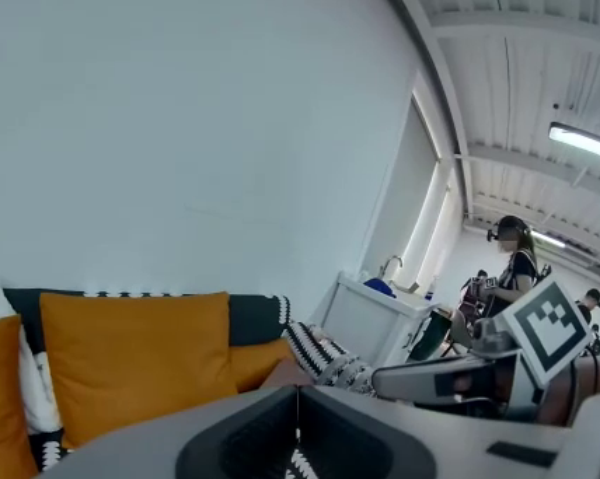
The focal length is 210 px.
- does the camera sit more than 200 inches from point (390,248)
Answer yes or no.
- no
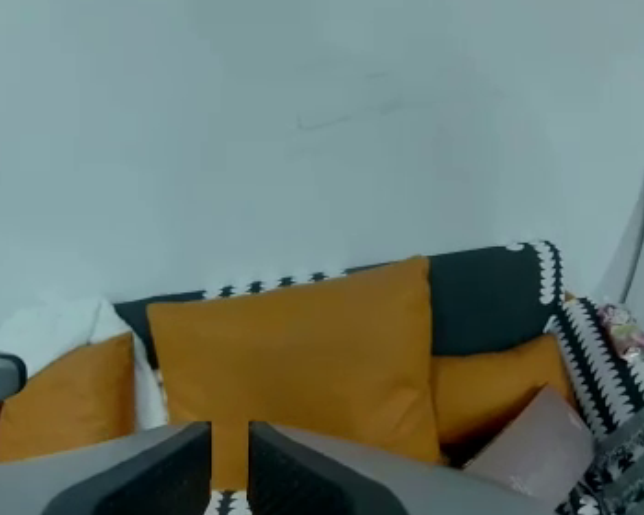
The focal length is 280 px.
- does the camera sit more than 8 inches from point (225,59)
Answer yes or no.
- yes
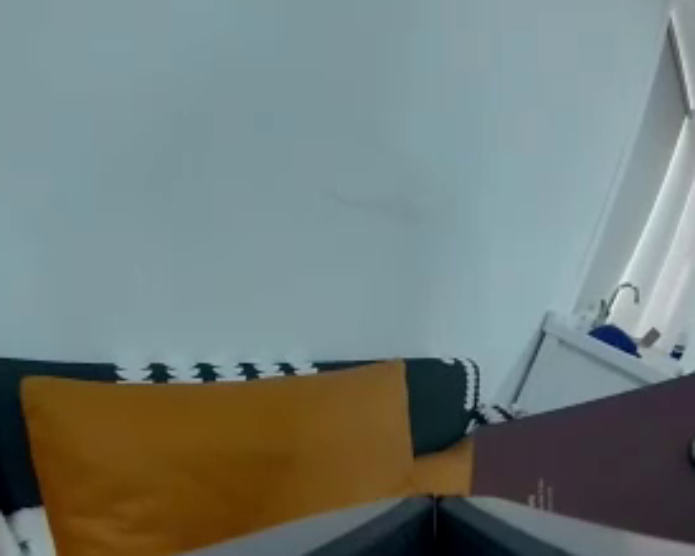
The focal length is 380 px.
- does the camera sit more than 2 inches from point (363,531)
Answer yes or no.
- yes
